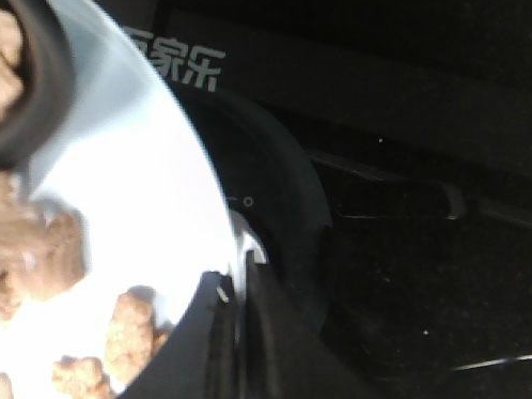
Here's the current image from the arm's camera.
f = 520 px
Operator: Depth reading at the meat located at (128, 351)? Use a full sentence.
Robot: In this image, the depth of the meat located at (128, 351) is roughly 13.9cm.
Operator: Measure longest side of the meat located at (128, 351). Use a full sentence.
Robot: The maximum extent of the meat located at (128, 351) is roughly 2.2cm.
